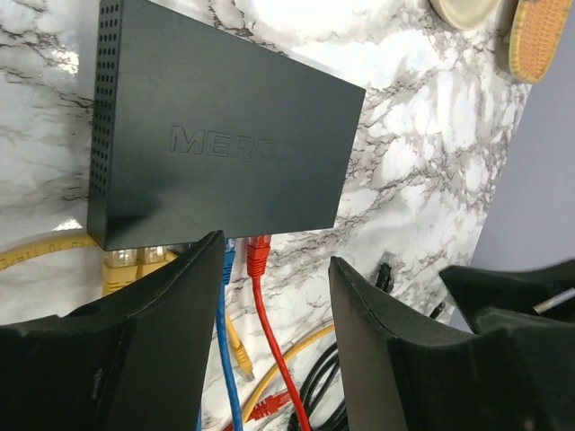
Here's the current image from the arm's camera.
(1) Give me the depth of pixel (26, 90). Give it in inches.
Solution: That's 5.2 in.
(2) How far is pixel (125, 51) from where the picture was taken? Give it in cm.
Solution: The depth is 12.7 cm.
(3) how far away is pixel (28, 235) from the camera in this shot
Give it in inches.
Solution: 5.8 in.
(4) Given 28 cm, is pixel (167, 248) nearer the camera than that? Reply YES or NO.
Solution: YES
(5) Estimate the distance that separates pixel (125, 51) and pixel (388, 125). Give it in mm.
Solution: Close to 238 mm.
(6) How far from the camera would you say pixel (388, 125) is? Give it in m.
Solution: It's 0.313 m away.
